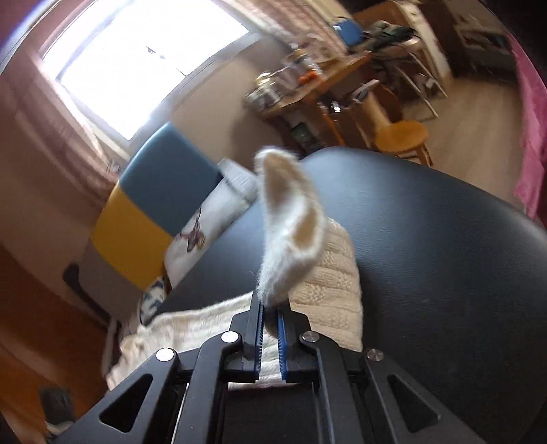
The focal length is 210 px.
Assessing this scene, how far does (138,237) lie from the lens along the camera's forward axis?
2.901 ft

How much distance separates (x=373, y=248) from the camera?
0.195 m

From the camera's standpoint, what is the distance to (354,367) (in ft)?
0.200

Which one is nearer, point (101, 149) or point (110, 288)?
point (101, 149)

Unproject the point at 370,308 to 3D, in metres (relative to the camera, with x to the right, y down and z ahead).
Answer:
(0.089, 0.062, 0.164)

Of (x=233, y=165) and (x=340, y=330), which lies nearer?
(x=340, y=330)

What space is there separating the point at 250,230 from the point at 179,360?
12.79 inches

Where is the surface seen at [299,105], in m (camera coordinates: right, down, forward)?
(0.106, -0.473, 0.634)

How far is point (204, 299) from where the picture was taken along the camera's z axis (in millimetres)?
352

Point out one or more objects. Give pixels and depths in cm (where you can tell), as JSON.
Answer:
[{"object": "ribbed cuff", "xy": [291, 232]}, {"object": "round wooden stool", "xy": [402, 135], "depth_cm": 66.4}, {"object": "bright window", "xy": [144, 58]}]

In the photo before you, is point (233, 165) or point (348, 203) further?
point (233, 165)

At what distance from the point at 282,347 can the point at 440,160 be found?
3.640ft

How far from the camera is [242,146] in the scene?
111.2cm

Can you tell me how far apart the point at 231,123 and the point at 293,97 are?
0.453 metres

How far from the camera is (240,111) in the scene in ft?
3.364

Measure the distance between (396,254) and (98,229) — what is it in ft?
4.007

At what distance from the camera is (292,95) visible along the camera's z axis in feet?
2.497

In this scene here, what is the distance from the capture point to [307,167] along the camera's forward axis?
374mm
